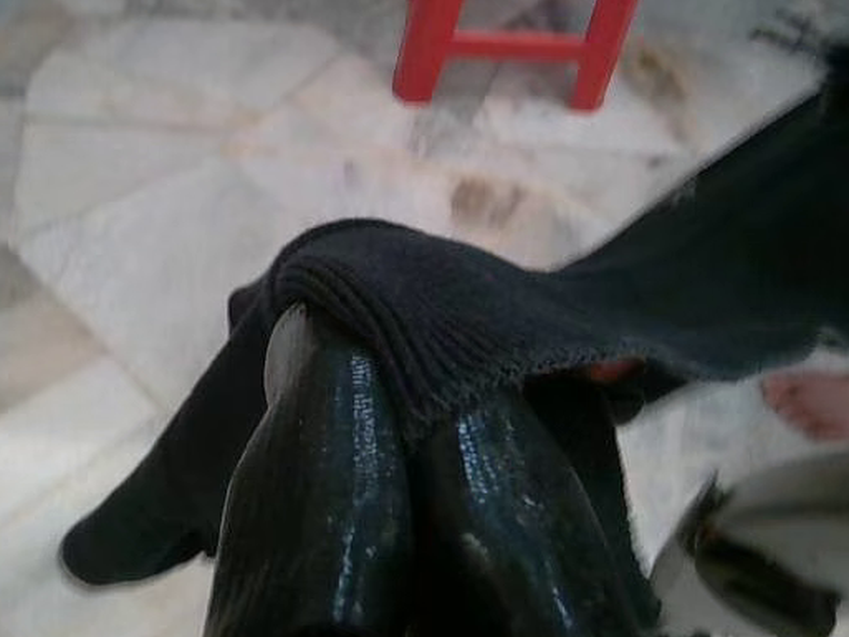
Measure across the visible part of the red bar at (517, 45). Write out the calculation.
Real size ≈ 19.9 cm
Edges: (451, 44), (581, 47)
Size in pixels = √((581 - 451)² + (47 - 44)²) = 130 px
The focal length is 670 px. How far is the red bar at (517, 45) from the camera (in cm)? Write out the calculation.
Distance from the camera = focal length · real size / size in pixels = 670 · 19.9 / 130 = 102.6 cm
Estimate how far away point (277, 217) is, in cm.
94.7
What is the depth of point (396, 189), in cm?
98.3
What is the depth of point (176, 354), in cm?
84.9
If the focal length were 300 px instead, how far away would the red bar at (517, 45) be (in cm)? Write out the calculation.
Distance from the camera = focal length · real size / size in pixels = 300 · 19.9 / 130 = 45.9 cm
